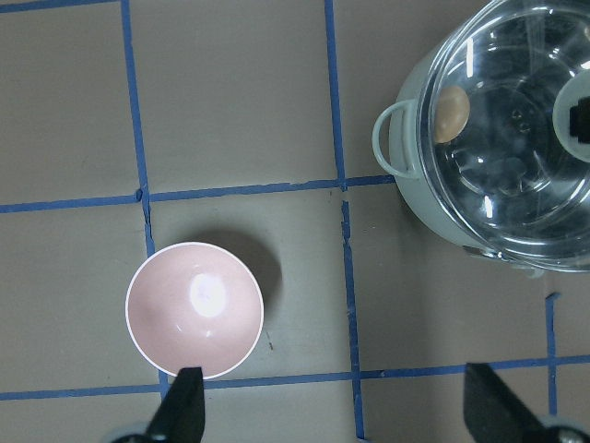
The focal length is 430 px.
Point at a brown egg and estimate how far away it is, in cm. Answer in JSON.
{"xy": [454, 106], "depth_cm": 43.1}
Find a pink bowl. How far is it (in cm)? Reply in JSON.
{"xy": [194, 305], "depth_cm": 51.8}
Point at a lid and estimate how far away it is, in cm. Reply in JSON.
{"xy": [507, 170], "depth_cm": 46.3}
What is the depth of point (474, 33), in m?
0.37
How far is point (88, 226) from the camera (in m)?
0.52
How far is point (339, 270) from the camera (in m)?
0.52
